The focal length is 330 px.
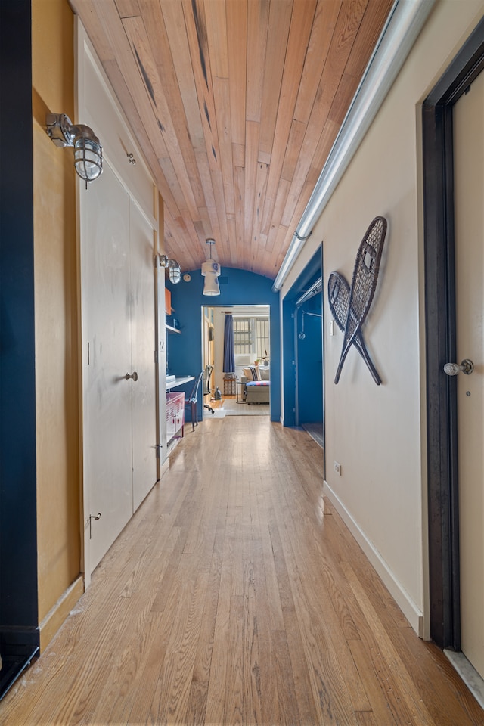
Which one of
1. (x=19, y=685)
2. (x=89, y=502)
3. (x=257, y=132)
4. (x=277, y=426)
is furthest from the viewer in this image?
(x=277, y=426)

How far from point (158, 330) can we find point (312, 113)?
6.56ft

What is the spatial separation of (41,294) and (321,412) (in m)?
4.79

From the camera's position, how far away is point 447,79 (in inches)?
43.0

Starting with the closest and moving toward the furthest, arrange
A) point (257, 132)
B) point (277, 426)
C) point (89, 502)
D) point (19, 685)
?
point (19, 685) → point (89, 502) → point (257, 132) → point (277, 426)

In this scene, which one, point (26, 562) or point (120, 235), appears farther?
point (120, 235)

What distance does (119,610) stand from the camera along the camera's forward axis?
1382mm

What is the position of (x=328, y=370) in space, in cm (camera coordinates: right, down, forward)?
(69, 6, 260)

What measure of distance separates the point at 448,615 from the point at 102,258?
2190 mm

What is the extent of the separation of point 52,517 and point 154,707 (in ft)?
2.35

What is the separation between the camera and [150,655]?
3.80 ft

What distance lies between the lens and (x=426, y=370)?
122cm

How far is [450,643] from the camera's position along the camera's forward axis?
117 cm

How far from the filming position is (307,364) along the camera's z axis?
5.26m

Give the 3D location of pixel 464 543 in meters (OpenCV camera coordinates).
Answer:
(0.78, 0.63, 1.14)

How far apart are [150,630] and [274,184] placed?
10.4 ft

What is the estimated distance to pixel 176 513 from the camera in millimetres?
2285

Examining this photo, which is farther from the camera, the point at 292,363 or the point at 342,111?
the point at 292,363

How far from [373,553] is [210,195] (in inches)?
134

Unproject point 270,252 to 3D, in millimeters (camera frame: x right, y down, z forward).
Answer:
(402, -1571, 4633)

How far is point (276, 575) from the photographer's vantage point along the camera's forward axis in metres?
1.59

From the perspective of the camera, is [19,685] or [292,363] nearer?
[19,685]

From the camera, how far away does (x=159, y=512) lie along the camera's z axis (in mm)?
2303
